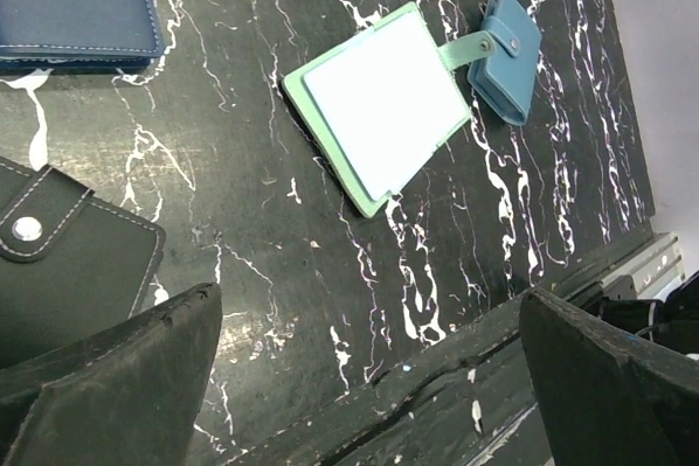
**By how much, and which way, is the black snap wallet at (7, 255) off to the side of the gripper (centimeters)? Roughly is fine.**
left 14

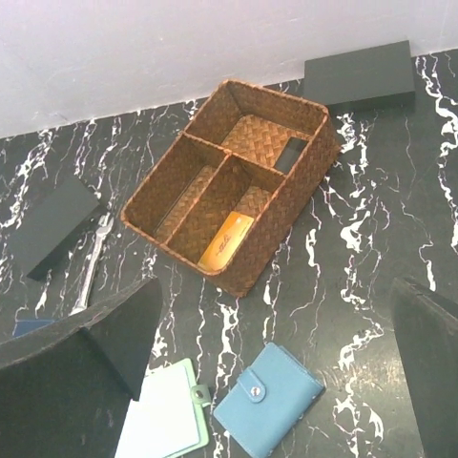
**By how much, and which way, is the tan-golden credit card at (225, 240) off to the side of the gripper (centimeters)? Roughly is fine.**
left 7

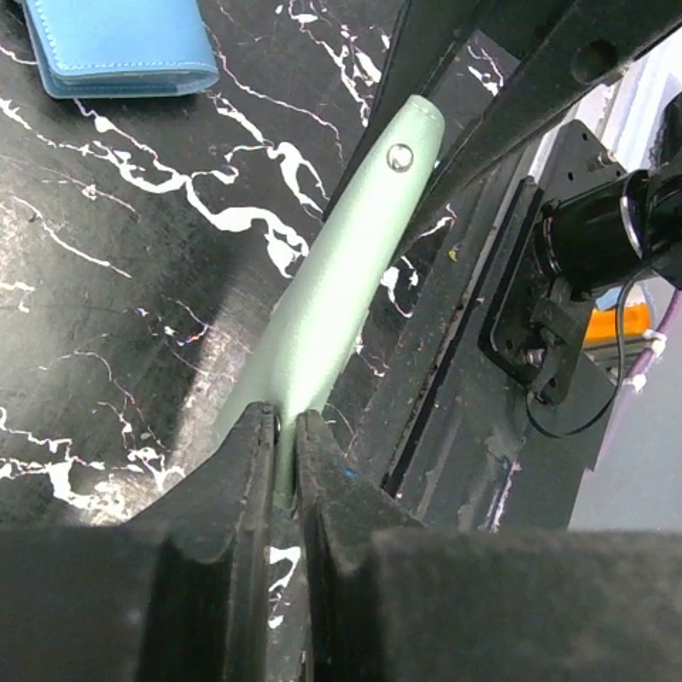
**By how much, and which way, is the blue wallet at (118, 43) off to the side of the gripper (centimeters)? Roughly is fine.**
left 7

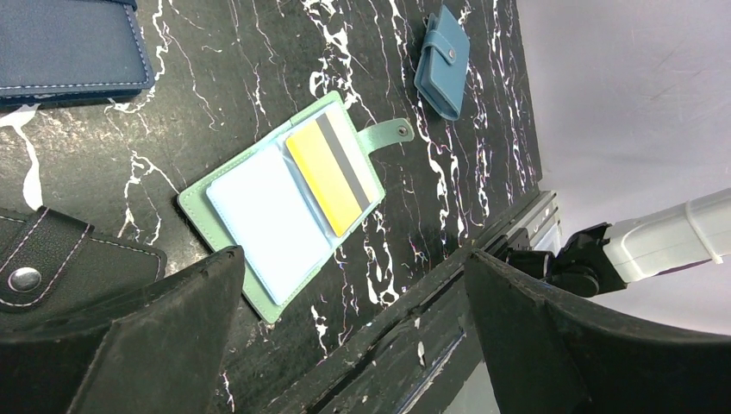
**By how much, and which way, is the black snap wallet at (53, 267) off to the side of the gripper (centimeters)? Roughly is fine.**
left 12

